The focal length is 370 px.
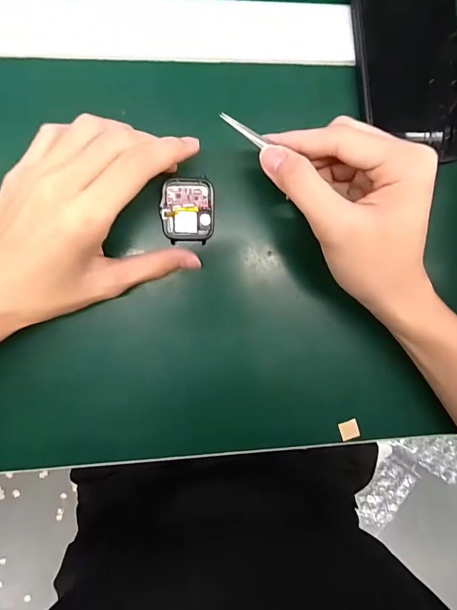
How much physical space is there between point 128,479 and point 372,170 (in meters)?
0.443

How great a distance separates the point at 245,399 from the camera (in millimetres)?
361

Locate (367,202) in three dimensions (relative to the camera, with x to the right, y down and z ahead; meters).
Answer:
(0.084, -0.062, 0.220)

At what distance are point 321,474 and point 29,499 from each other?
93.4cm

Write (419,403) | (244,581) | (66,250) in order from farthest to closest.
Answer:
(244,581)
(419,403)
(66,250)

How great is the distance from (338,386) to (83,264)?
24.6cm

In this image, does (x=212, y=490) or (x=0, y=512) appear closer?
(x=212, y=490)

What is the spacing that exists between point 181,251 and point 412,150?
0.155 meters

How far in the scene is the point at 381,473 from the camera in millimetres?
1067

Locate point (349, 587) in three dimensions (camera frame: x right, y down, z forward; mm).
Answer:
(147, 342, 444)

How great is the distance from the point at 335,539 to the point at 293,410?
241 mm

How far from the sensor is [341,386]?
0.339 m

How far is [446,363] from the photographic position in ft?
0.838

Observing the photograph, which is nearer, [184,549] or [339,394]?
[339,394]

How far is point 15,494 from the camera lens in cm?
102.4

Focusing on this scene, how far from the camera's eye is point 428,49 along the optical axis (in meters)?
0.286

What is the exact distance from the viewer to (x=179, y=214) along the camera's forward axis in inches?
10.57

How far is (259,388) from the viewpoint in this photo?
0.360 meters

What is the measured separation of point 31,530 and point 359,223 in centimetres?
125.3

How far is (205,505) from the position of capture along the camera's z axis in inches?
19.12

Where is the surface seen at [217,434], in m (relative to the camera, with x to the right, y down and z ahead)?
(-0.010, 0.127, 0.357)

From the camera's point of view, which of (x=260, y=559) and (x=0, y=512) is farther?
(x=0, y=512)

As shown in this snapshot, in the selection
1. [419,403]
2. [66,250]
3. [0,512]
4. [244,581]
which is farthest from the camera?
[0,512]
